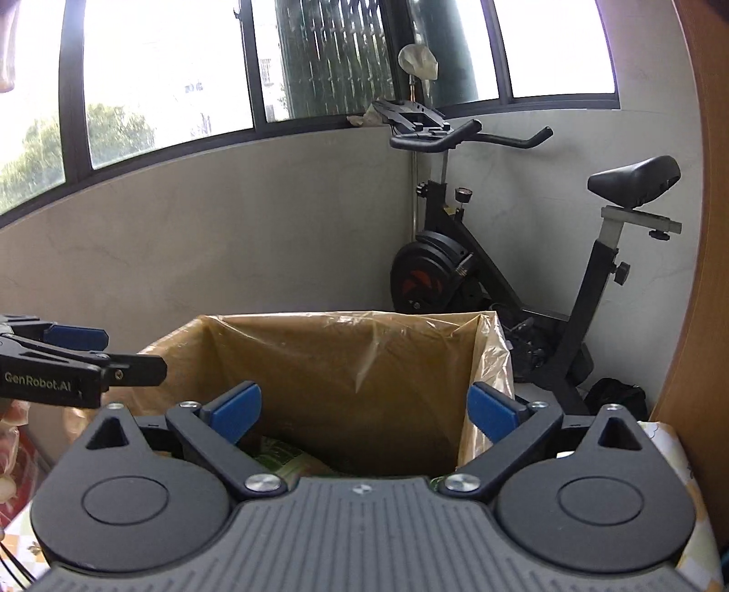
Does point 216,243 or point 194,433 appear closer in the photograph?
point 194,433

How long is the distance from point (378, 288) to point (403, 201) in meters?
0.393

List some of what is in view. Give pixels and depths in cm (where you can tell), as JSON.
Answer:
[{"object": "plastic-lined box", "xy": [346, 364], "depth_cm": 28.4}, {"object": "floral tablecloth", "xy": [674, 460]}]

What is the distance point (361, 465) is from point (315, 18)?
1.772 meters

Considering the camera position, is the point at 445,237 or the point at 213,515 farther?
the point at 445,237

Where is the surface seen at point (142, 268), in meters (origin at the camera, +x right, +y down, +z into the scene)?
(-0.730, -0.111, 0.954)

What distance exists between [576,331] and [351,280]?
2.950 feet

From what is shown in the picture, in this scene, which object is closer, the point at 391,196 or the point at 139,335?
the point at 139,335

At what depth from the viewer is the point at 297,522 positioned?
0.148 feet

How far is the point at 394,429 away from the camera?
285 millimetres

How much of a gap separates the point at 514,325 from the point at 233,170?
3.232 feet

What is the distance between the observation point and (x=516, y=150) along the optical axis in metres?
0.990

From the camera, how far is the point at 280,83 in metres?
1.199

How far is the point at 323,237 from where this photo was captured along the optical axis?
1.291m

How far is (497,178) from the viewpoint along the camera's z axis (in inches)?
43.65

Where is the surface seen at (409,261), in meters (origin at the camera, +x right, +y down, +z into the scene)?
(0.169, -0.151, 1.248)

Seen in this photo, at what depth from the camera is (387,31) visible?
131.5cm

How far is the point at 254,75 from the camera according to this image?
108.0 cm
